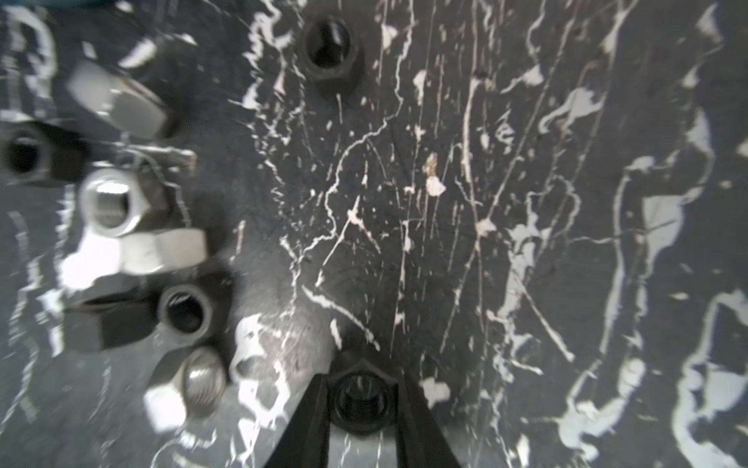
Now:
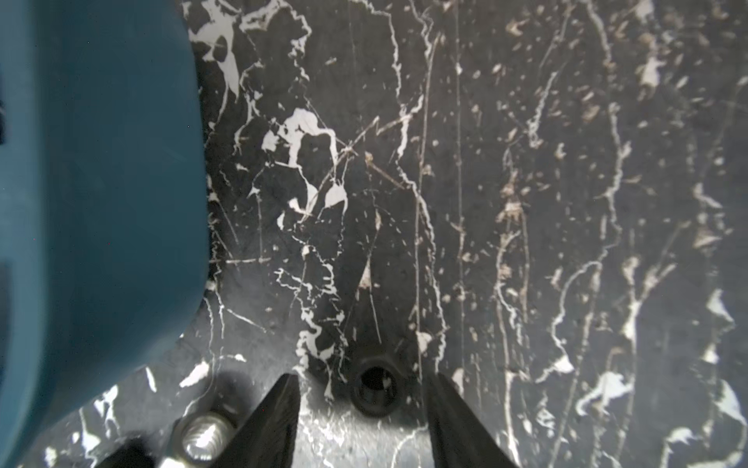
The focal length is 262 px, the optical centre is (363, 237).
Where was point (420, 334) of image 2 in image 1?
[384, 30]
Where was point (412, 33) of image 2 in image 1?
out of view
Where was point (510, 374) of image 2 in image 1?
[474, 84]
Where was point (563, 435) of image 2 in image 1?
[520, 154]
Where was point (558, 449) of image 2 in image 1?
[513, 169]
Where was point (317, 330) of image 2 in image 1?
[274, 17]
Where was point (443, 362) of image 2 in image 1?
[405, 63]
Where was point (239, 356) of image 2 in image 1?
[187, 39]
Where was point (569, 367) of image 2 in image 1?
[539, 81]
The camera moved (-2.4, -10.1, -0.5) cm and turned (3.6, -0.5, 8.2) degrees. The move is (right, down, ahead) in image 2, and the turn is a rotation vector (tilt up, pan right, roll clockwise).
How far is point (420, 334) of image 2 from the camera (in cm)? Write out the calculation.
Match in image 1: (384, 30)
Lens distortion: small, but non-square pixels can throw off triangulation
Depth ~ 10.4 cm
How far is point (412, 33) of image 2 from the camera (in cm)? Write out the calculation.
Match in image 1: out of view, so can't triangulate
Depth ~ 10.4 cm
